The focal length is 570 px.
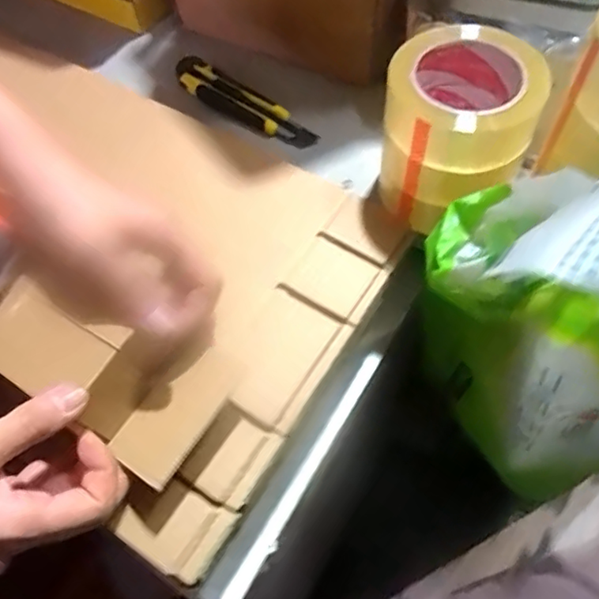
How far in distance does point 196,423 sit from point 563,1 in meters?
0.433

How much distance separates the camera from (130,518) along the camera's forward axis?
1.247 feet

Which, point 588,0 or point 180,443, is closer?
point 180,443

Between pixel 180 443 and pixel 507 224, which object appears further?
pixel 180 443

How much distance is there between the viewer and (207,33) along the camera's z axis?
0.633 metres

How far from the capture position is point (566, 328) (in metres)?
0.308

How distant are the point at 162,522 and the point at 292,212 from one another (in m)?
0.265

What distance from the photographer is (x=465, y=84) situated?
0.463m

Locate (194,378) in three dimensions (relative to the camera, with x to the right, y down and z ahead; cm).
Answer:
(-7.8, 5.9, 42.5)

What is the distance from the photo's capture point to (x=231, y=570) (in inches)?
17.64

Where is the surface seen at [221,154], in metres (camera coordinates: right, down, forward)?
(-0.073, -0.136, 0.538)

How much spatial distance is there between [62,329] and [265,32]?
38.9cm

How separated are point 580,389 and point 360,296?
172 mm

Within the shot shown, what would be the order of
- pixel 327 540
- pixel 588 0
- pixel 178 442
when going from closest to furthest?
pixel 178 442 < pixel 588 0 < pixel 327 540

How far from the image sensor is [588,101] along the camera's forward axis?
0.327 m

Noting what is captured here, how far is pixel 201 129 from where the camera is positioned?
0.557 m

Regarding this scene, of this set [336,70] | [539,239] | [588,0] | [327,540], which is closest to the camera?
[539,239]

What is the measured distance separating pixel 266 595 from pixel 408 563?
0.986ft

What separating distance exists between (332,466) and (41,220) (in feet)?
3.491

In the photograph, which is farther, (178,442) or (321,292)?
(321,292)

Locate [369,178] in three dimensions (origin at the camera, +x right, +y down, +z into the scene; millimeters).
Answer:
(64, -110, 524)

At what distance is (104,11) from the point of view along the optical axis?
0.665 metres

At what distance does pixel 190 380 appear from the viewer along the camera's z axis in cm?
42.4
